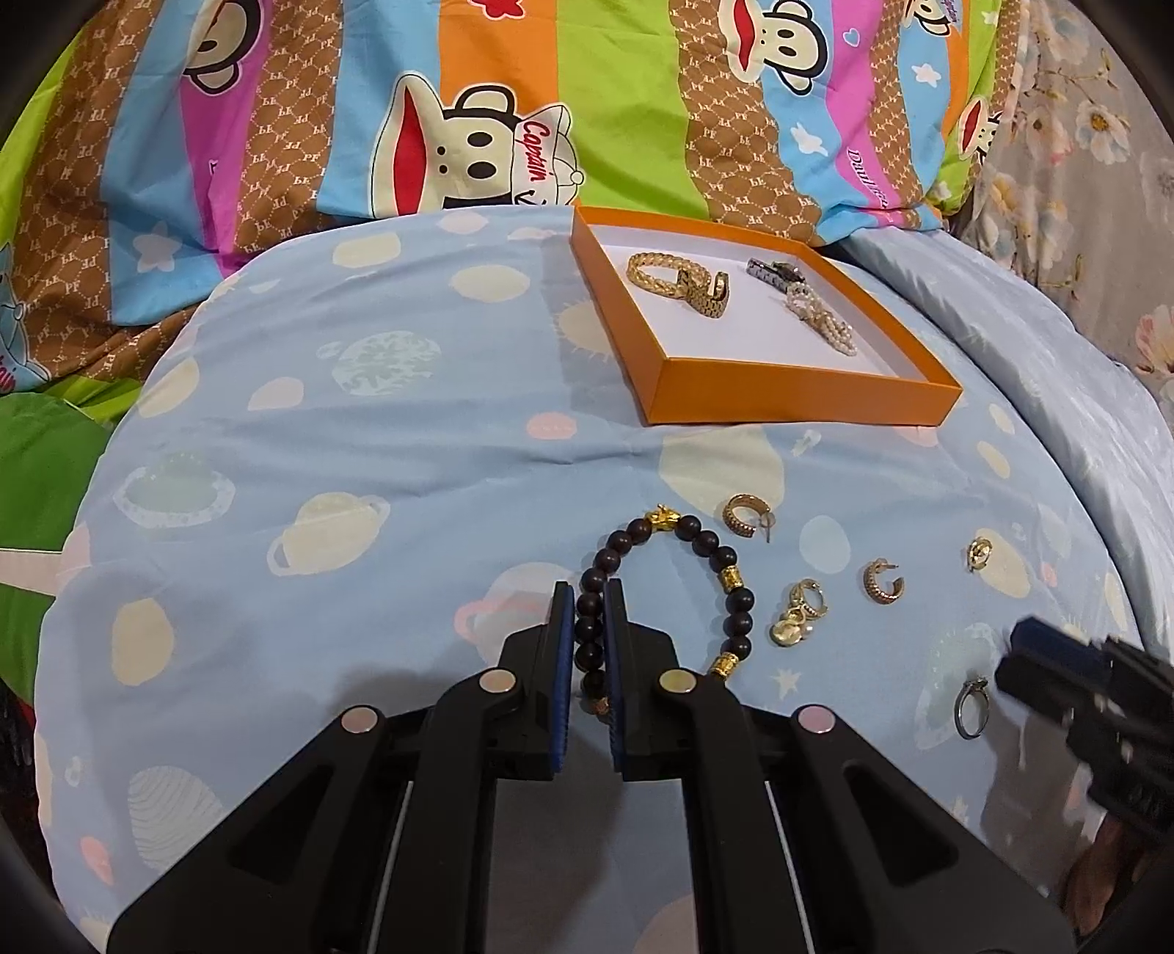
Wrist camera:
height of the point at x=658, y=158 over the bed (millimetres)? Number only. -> 44
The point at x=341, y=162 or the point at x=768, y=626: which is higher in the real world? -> point at x=341, y=162
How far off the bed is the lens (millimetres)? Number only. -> 122
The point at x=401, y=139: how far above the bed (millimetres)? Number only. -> 60
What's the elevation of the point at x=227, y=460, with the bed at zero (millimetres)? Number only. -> 0
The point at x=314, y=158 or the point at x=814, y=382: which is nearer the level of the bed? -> point at x=814, y=382
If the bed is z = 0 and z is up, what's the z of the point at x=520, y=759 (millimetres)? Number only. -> 41
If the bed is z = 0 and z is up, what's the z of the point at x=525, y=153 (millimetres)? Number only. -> 38
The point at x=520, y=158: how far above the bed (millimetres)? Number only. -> 35
